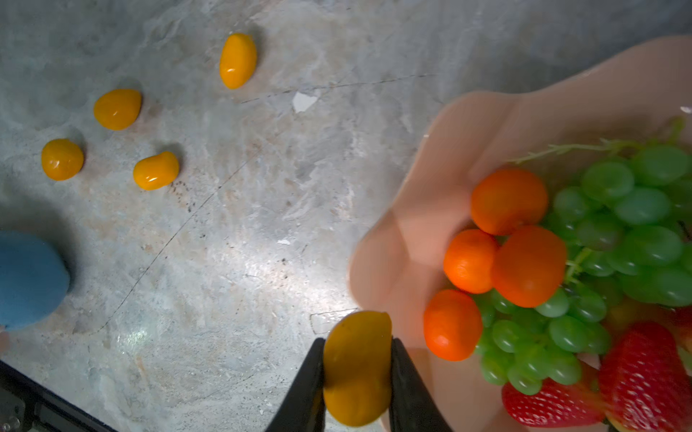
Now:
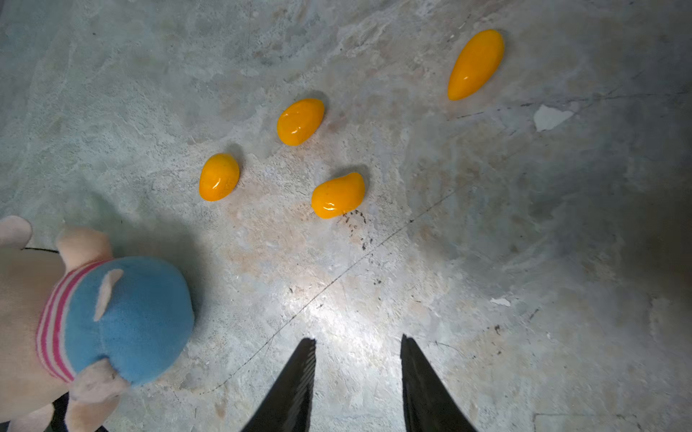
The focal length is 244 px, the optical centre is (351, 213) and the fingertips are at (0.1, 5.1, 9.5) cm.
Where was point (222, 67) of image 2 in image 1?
[50, 57]
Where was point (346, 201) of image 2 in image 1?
[162, 175]
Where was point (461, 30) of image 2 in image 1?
[236, 27]
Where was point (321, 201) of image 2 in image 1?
[142, 176]
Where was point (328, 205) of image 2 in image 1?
[148, 179]
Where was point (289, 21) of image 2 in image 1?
[101, 13]
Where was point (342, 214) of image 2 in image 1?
[168, 185]
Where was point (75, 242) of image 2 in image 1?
out of view
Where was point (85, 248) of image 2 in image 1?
out of view
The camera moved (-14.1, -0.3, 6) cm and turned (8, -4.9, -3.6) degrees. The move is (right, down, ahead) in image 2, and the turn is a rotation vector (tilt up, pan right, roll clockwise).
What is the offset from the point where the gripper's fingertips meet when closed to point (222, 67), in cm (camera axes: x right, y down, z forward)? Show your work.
Match in image 1: (50, 57)
Lens distortion: small
With the camera's turn undone = (50, 57) rotated by (-8, 4.9, 3.6) degrees = (124, 98)
Parallax in x = 124 - 222 = -98 px
Pixels from centre = 124 - 351 = -227 px
Depth = (focal length * move right - pixels from centre * move ahead) / parallax = (244 * (-14.1) - (-227) * 6) / (-98) = (-3440.4 - (-1362)) / (-98) = -2078.4 / (-98) = 21.2 cm
Right of the camera: about -11.3 cm
Down from the camera: about -11.9 cm
From the fingertips = (right, down, depth) - fingertips = (-11.3, -11.9, 21.2) - (0.1, 5.1, 9.5) = (-11.4, -17.0, 11.7) cm
If I closed now, would that point be between the fingertips? no
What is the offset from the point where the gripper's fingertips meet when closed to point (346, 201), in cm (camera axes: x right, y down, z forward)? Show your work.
Match in image 1: (162, 175)
Lens distortion: small
With the camera's turn undone = (162, 175) rotated by (-8, 4.9, 3.6) degrees = (197, 200)
Parallax in x = 197 - 346 = -149 px
Pixels from centre = 197 - 351 = -154 px
Depth = (focal length * move right - pixels from centre * move ahead) / parallax = (244 * (-14.1) - (-154) * 6) / (-149) = (-3440.4 - (-924)) / (-149) = -2516.4 / (-149) = 16.9 cm
Right of the camera = (x - centre x) * depth / focal length = (346 - 351) * 16.9 / 244 = -0.3 cm
Down from the camera = (y - centre y) * depth / focal length = (201 - 213) * 16.9 / 244 = -0.8 cm
From the fingertips = (right, down, depth) - fingertips = (-0.3, -0.8, 16.9) - (0.1, 5.1, 9.5) = (-0.4, -5.9, 7.4) cm
If I closed now, would that point be between the fingertips? no
